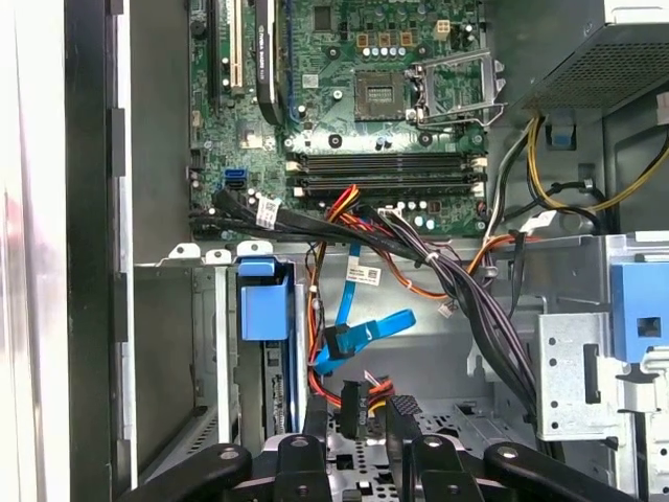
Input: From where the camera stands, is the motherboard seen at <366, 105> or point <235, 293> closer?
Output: point <235, 293>
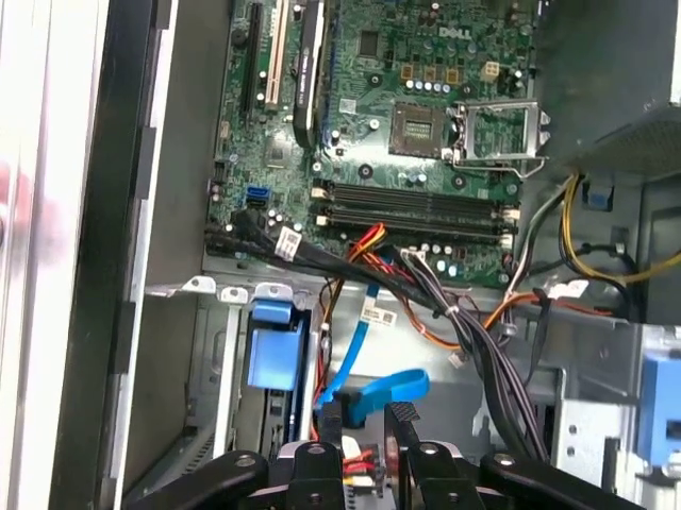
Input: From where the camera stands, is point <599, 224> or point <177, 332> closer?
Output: point <177, 332>
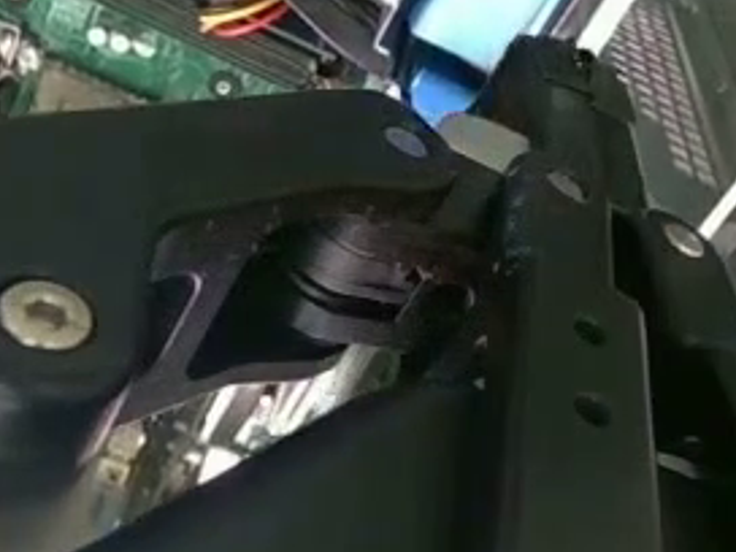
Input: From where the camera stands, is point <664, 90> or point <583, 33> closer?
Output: point <583, 33>
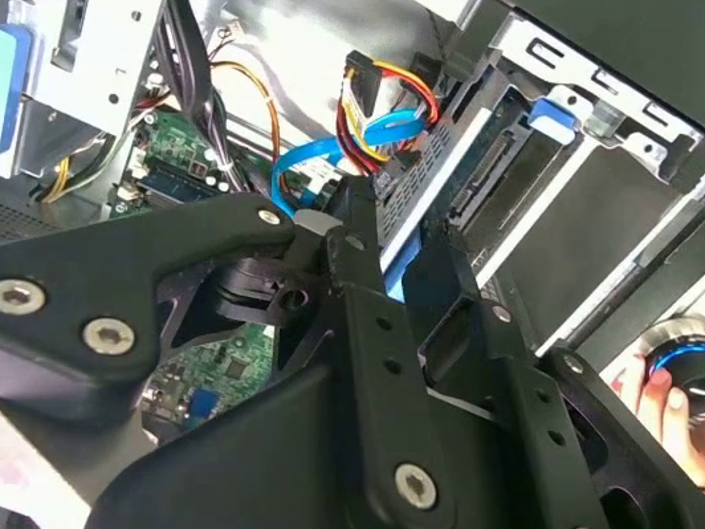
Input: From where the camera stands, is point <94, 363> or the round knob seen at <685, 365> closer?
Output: point <94, 363>
